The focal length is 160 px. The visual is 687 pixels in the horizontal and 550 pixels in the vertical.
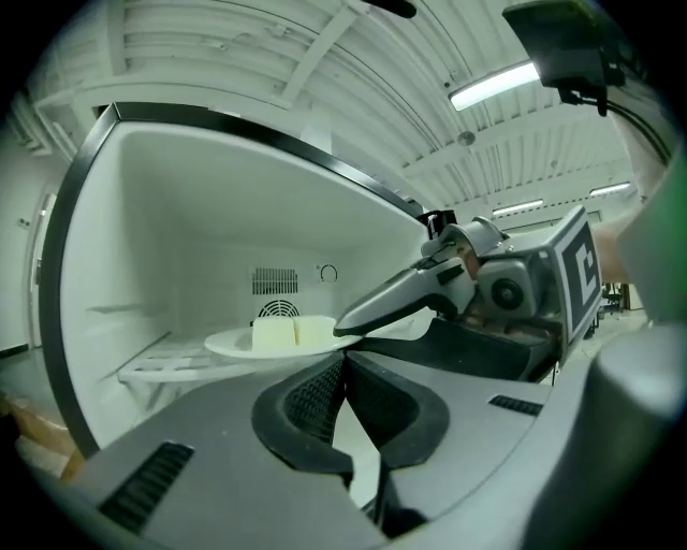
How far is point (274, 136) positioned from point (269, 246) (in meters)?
0.214

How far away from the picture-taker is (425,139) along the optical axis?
1.646m

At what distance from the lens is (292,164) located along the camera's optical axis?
0.374ft

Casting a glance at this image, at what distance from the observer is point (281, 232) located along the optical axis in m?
0.241

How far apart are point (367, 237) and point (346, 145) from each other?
1.916 m

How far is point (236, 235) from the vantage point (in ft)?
0.749

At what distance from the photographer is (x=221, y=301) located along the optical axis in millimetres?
236

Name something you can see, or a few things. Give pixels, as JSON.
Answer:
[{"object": "plate", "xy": [231, 344]}]

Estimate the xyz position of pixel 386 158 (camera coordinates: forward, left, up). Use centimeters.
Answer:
(193.8, -60.5, 160.9)

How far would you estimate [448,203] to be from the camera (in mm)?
3269

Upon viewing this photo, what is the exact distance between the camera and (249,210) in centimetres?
16.8

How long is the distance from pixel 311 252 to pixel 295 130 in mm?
1795

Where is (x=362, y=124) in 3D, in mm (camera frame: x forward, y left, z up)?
(1506, -222, 1776)

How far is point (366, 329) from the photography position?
0.128 meters

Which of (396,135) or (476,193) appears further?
(476,193)

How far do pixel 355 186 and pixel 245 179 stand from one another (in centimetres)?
10.7

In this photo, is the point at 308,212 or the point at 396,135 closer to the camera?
the point at 308,212

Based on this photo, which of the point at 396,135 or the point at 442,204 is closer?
the point at 396,135
